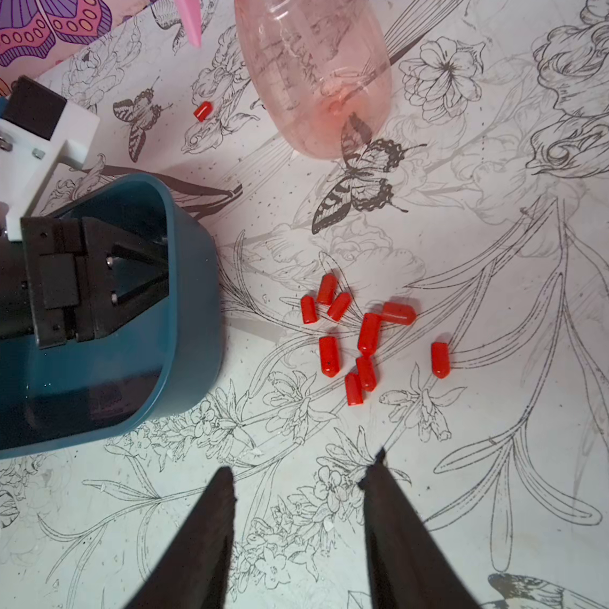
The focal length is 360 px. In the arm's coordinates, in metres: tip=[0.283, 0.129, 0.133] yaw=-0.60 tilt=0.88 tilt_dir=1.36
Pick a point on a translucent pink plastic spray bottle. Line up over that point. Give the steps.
Translucent pink plastic spray bottle: at (310, 38)
Going straight down, the gripper lands at: (394, 450)
Gap right in the image ~ -0.012 m
Gap up in the image ~ 0.191 m
Image right, in the arm's axes = (cos(yaw), sin(yaw)) = (cos(-0.60), sin(-0.60)) = (0.825, -0.565)
Image up, in the arm's axes = (-sin(yaw), cos(yaw)) = (0.565, 0.825)
Move = gap right * image right + gap up * image up = -0.012 * (0.825, -0.565) + 0.191 * (0.565, 0.825) = (0.098, 0.164) m
Goal = tip + move = (0.283, 0.129) + (0.098, 0.164) = (0.381, 0.293) m
Distance to move = sqrt(0.098**2 + 0.164**2) = 0.191 m
Lined up already (within 0.02 m)? 0.191 >= 0.02, so no
